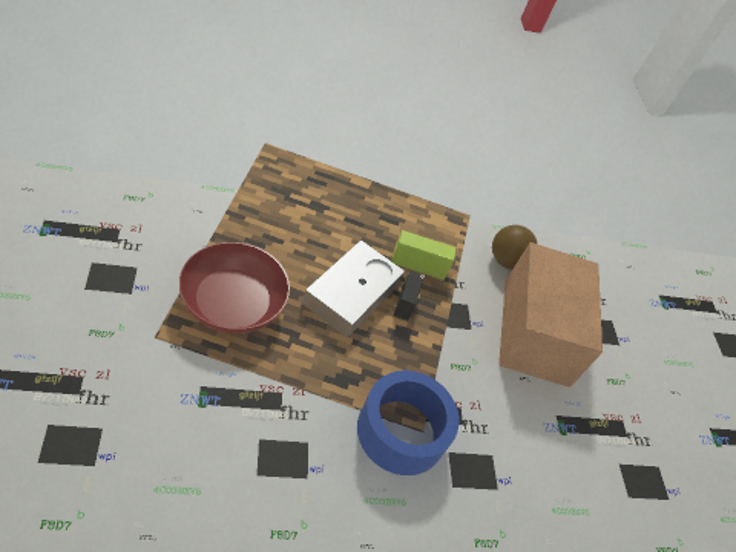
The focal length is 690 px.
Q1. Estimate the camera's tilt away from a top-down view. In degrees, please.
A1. 41°

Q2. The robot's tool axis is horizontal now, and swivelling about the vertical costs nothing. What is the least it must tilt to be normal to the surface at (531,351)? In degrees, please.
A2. 0°

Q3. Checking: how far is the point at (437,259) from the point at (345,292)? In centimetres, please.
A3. 14.2 centimetres

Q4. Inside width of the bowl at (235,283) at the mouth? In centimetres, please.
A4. 12.6 centimetres

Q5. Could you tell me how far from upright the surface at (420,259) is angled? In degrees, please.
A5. 1°

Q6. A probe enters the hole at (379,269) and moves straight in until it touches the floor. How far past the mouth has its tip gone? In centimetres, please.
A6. 0.4 centimetres

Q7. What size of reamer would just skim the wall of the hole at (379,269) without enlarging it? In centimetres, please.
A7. 3.6 centimetres

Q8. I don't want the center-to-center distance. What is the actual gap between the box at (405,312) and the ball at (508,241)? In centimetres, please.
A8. 12.8 centimetres

